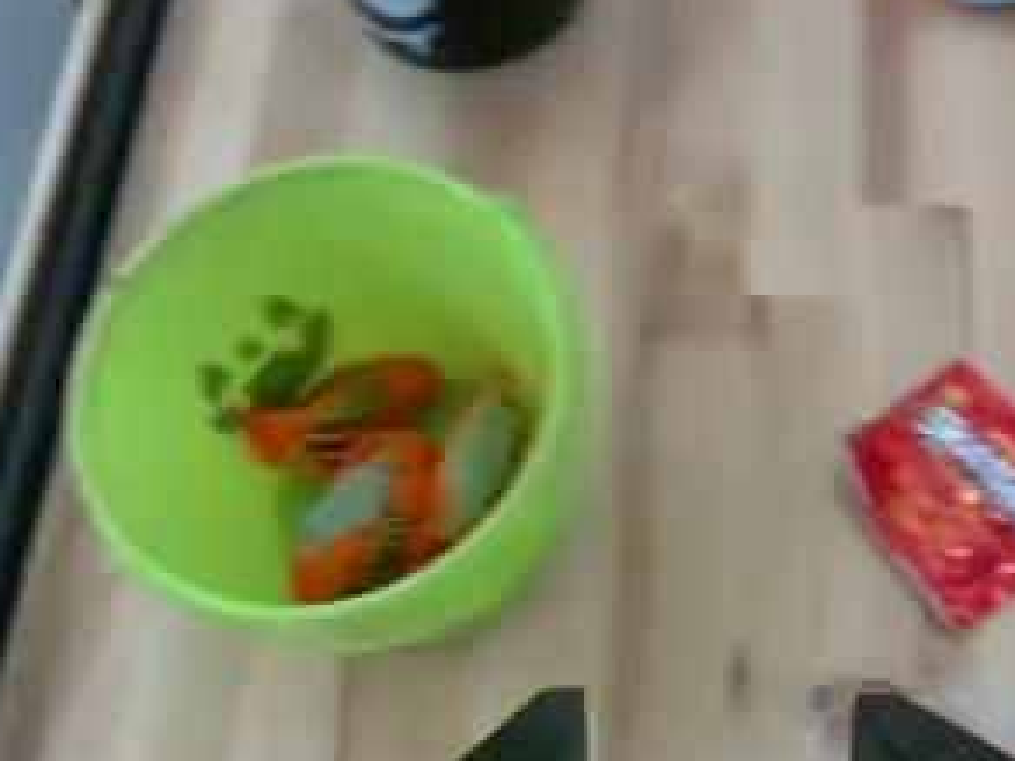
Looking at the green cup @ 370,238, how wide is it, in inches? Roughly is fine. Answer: 6 inches
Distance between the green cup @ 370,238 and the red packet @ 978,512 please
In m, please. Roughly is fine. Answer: 0.23 meters
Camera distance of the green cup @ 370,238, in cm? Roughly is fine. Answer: 37 centimeters
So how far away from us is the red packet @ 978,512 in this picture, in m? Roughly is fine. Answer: 0.41 meters
